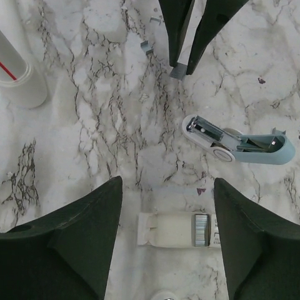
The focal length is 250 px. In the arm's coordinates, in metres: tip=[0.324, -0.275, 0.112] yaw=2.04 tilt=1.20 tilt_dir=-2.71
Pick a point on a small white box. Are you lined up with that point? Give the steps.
Small white box: at (177, 229)
Spot straight below the gripper: (162, 203)
Gap right in the picture ≈ 0.015 m
Gap up in the picture ≈ -0.024 m
Picture right, in the arm's axes = (cos(yaw), sin(yaw)) = (cos(2.04), sin(2.04)) = (-0.452, 0.892)
Picture up, in the arm's axes = (-sin(yaw), cos(yaw)) = (-0.892, -0.452)
Move = gap right × picture right + gap up × picture up = 0.015 × (-0.452, 0.892) + (-0.024) × (-0.892, -0.452) = (0.015, 0.024) m
New position = tip + move = (0.324, -0.275) + (0.015, 0.024) = (0.339, -0.251) m
Length of the move = √(0.015² + 0.024²) = 0.028 m
Lined up (within 0.02 m)? 0.028 ≥ 0.02, so no
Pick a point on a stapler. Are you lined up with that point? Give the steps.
Stapler: at (236, 142)
Spot straight below the gripper: (162, 203)
Gap right in the picture ≈ 0.072 m
Gap up in the picture ≈ 0.058 m
Picture right, in the arm's axes = (cos(yaw), sin(yaw)) = (cos(2.04), sin(2.04)) = (-0.452, 0.892)
Picture up, in the arm's axes = (-sin(yaw), cos(yaw)) = (-0.892, -0.452)
Move = gap right × picture right + gap up × picture up = 0.072 × (-0.452, 0.892) + 0.058 × (-0.892, -0.452) = (-0.084, 0.038) m
New position = tip + move = (0.324, -0.275) + (-0.084, 0.038) = (0.240, -0.237) m
Length of the move = √((-0.084)² + 0.038²) = 0.092 m
Lined up (within 0.02 m)? 0.092 ≥ 0.02, so no
